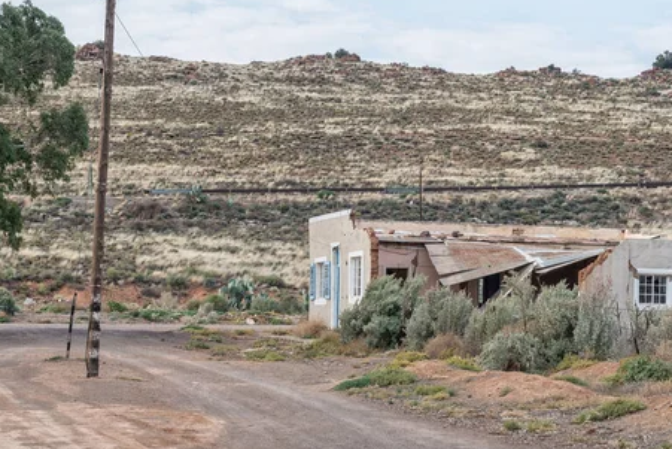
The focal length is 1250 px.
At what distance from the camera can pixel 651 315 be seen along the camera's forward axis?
908 inches

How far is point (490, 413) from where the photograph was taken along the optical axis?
17.5 m

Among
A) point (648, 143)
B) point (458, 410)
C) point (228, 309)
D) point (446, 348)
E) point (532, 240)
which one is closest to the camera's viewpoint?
point (458, 410)

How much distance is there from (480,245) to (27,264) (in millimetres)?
30962

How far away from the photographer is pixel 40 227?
6327 cm

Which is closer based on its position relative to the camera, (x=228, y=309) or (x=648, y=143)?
(x=228, y=309)

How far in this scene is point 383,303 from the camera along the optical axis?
29.7 meters

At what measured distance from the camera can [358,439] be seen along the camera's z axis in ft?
49.9

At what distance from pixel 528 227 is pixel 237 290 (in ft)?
57.8

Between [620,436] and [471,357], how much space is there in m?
10.6

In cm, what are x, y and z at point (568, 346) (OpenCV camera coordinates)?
(427, 224, 2284)

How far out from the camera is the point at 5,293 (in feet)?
154

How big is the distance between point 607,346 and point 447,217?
1504 inches

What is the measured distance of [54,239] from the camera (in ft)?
201

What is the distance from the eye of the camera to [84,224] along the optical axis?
6379cm

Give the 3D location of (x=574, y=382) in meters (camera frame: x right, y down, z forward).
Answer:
(3.77, 2.50, 19.69)

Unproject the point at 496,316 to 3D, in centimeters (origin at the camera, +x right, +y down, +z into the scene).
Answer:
(323, 185, 2494)

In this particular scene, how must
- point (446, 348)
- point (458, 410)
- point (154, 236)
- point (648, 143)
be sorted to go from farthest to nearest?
1. point (648, 143)
2. point (154, 236)
3. point (446, 348)
4. point (458, 410)

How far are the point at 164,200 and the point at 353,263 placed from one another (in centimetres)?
3323

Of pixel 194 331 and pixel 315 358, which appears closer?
pixel 315 358

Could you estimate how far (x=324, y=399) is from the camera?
20504 millimetres

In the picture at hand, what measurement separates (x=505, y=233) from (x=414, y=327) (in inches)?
354

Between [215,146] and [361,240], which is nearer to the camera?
[361,240]
